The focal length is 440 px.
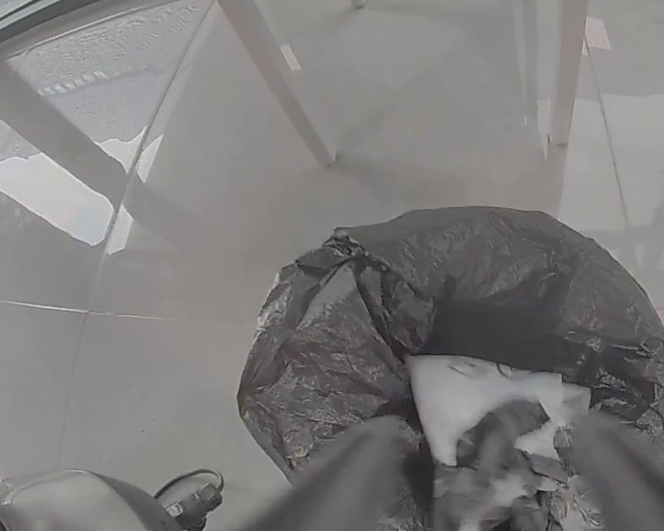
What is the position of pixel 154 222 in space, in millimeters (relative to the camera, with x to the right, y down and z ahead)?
(-289, -63, 720)

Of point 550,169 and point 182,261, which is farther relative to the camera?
point 182,261

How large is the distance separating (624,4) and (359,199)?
1.913 ft

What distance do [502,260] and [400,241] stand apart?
0.061m

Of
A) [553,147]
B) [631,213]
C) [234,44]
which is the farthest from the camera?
[234,44]

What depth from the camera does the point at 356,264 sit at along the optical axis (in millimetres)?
264

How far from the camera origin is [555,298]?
242mm

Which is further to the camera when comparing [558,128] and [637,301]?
[558,128]

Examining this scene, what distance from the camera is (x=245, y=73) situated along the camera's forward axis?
2.581 ft

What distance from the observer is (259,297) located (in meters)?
0.596

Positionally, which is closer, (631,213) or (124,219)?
(631,213)

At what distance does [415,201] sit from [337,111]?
21.4 centimetres

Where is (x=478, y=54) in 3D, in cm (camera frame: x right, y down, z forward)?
(22.0, -33.7, 61.5)

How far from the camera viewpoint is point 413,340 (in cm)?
26.0

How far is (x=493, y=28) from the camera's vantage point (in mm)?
625

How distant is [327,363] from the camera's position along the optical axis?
258mm

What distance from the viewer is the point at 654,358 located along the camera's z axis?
0.642 feet

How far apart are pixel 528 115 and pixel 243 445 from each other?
0.570 m

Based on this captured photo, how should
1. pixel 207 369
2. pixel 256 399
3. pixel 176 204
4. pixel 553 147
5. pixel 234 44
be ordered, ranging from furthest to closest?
1. pixel 234 44
2. pixel 176 204
3. pixel 207 369
4. pixel 553 147
5. pixel 256 399

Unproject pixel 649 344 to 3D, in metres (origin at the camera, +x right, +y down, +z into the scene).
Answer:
(0.170, 0.051, 0.199)

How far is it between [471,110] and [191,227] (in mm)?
454

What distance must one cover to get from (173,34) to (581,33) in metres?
0.911

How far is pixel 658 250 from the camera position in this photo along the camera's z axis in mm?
415
